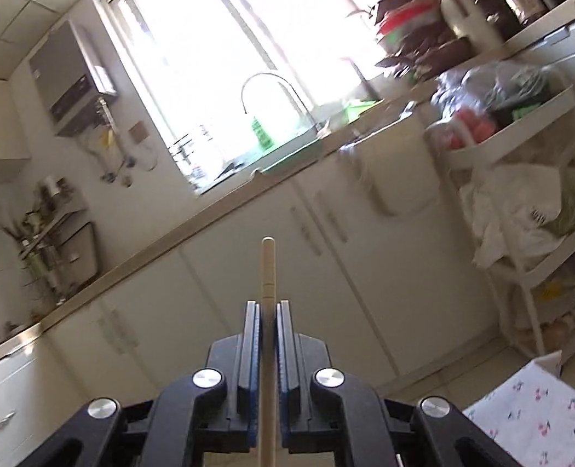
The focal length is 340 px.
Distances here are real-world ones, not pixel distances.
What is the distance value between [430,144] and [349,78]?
2.690 ft

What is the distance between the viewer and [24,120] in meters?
1.451

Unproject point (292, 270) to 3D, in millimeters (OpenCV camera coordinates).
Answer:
(13, 96, 884)

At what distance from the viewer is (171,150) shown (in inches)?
55.71

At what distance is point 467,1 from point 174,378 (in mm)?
1554

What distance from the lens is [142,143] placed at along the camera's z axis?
141.6 centimetres

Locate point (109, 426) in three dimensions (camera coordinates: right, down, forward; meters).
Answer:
(-0.038, 0.042, 0.056)

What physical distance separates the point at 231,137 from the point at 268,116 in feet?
0.636

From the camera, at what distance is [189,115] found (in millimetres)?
1460

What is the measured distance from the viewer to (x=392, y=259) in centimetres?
84.3

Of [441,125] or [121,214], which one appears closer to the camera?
[441,125]

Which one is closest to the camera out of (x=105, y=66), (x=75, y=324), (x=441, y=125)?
(x=441, y=125)

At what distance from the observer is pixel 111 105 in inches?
54.61

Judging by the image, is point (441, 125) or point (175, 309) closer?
point (441, 125)

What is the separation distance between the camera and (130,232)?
1479mm

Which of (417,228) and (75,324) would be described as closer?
(417,228)

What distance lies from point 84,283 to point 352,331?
4.123 feet

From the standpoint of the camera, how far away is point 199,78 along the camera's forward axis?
1.432 metres

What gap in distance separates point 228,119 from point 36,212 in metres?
1.123

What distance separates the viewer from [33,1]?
1.062 meters

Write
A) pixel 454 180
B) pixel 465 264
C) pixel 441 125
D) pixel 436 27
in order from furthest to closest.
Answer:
pixel 436 27, pixel 465 264, pixel 454 180, pixel 441 125

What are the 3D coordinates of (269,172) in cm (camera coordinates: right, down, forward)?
(-4.5, -15.4, 83.9)

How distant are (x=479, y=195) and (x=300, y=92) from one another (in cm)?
98.7
